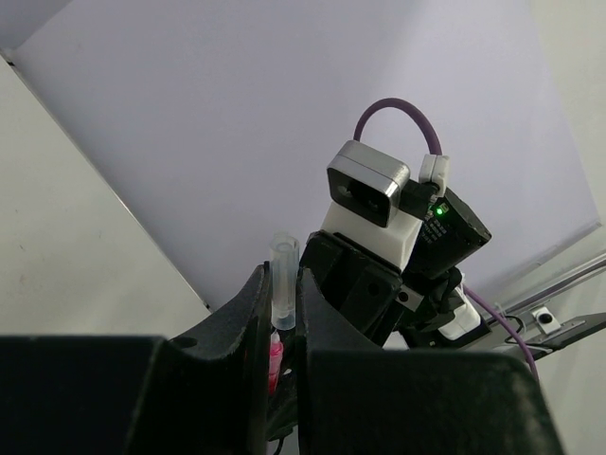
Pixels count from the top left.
Of the point at (x=571, y=414) and the point at (x=222, y=87), the camera is farther from the point at (x=571, y=414).
The point at (x=266, y=27) lies at roughly 27.5 inches from the camera.
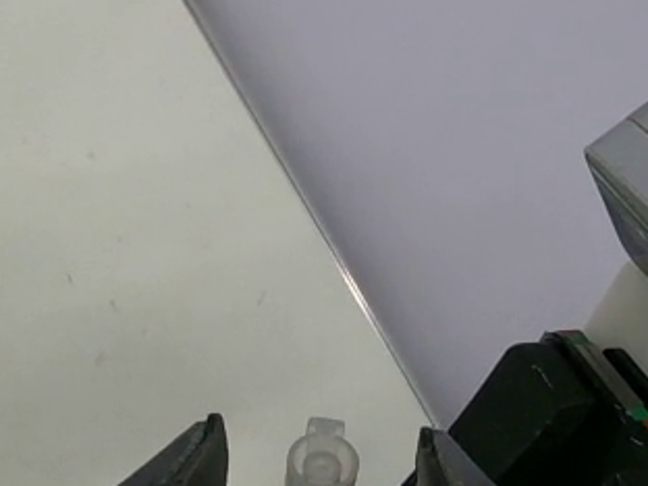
Of the point at (x=439, y=138) and the point at (x=77, y=329), the camera is farther from the point at (x=439, y=138).
The point at (x=177, y=146) lies at roughly 29.2 inches from the camera.
